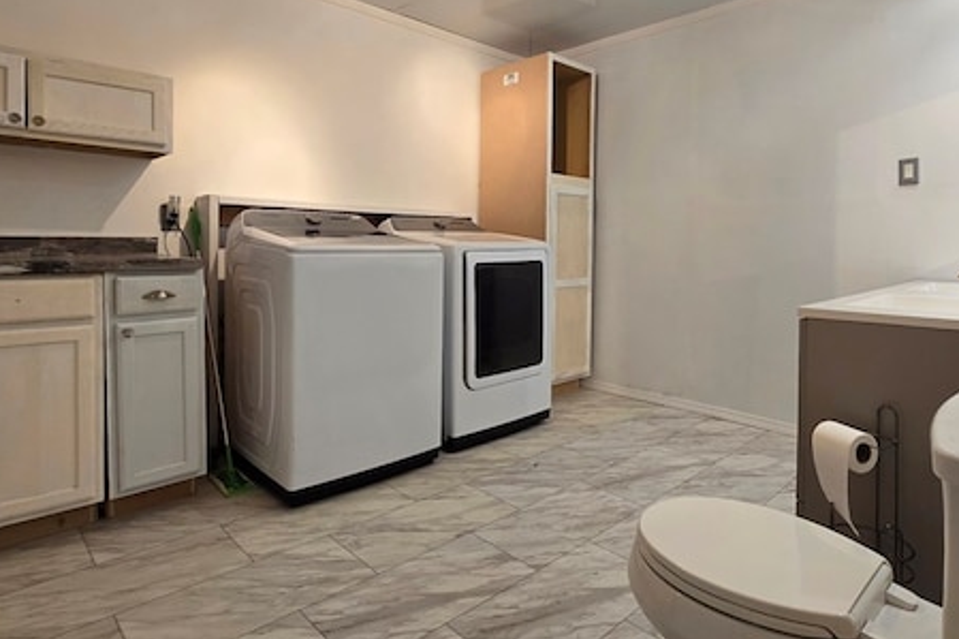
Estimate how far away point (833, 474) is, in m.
1.221
